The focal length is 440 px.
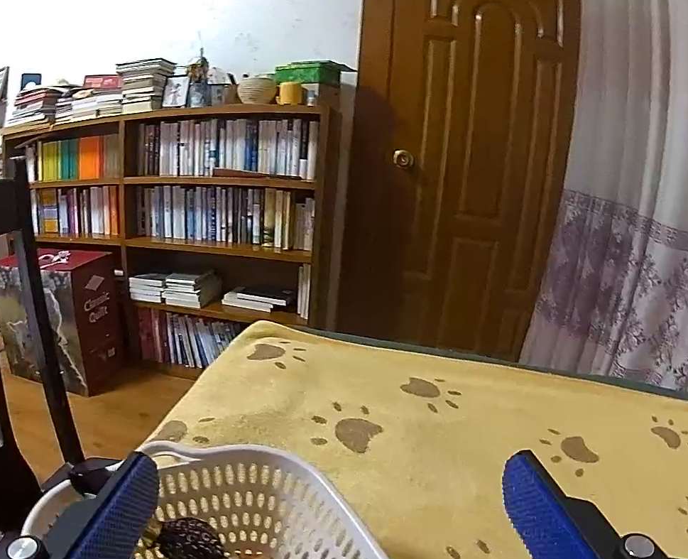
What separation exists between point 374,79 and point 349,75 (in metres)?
0.094

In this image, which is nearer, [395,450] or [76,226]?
[395,450]

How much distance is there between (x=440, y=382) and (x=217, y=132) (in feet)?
4.482

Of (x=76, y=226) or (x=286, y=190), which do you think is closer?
(x=286, y=190)

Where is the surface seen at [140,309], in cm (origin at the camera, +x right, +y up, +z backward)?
(-86.1, -10.9, -171.0)

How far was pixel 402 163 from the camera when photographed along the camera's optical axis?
1.604 m

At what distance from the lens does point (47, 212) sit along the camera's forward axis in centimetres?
172.0

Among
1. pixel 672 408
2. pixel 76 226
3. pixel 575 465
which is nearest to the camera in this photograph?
pixel 575 465

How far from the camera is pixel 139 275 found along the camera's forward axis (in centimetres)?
168.5

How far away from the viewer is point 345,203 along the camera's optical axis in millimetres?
1683

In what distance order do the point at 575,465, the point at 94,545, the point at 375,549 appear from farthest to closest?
the point at 575,465, the point at 375,549, the point at 94,545

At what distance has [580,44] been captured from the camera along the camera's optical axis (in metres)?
1.243

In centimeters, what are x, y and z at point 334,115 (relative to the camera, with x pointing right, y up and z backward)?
(-3.1, 57.7, -146.0)

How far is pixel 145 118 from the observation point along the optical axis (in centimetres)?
147.9

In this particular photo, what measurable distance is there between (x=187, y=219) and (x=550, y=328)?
1400 millimetres

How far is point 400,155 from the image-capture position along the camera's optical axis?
1597 mm

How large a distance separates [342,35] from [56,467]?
6.079 feet

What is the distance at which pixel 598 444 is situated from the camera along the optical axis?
36.8 centimetres

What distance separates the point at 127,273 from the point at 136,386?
0.477 m

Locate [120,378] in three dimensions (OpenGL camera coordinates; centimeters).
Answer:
(-96.3, -40.3, -167.3)

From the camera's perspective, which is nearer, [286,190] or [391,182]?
[286,190]

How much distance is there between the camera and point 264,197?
1.550m

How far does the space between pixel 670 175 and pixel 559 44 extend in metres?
0.821
